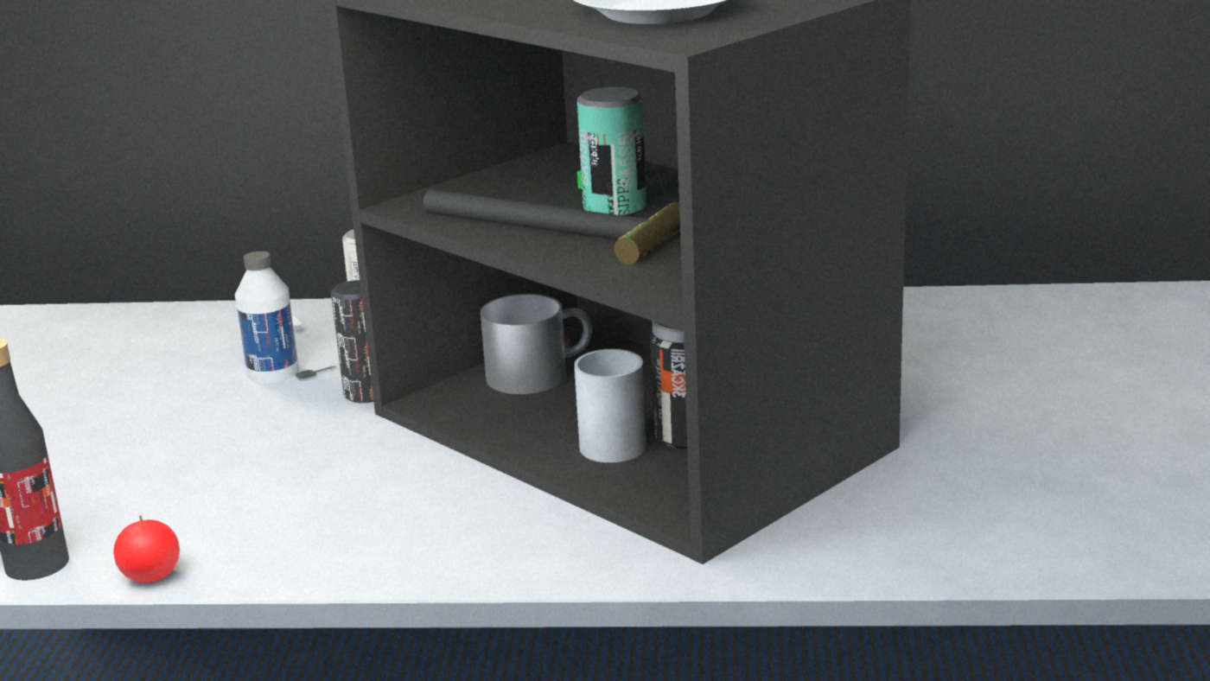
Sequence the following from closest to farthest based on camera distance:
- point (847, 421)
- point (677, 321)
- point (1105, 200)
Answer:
1. point (677, 321)
2. point (847, 421)
3. point (1105, 200)

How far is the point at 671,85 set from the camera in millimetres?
1800

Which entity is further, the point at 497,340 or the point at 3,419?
the point at 497,340

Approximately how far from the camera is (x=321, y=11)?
88.53 inches

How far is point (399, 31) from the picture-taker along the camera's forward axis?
1.735 meters

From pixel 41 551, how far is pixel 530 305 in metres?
0.616

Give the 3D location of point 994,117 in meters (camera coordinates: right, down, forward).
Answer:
(0.528, -0.302, 2.245)

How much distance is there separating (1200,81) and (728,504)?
42.27 inches

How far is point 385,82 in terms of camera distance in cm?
173.9

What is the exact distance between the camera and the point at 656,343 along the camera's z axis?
5.522ft

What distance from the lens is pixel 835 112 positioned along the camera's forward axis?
1.504 meters

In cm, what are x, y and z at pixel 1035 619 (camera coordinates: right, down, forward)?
(38.2, 24.7, 146.6)

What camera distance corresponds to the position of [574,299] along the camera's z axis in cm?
202.8

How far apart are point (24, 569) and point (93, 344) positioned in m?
0.578

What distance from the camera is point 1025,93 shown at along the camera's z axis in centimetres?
222.9

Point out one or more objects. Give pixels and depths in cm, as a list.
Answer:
- hammer [563, 220]: 164.1 cm
- bottle [265, 322]: 192.7 cm

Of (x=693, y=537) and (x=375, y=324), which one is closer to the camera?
(x=693, y=537)

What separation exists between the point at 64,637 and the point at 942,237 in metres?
1.500
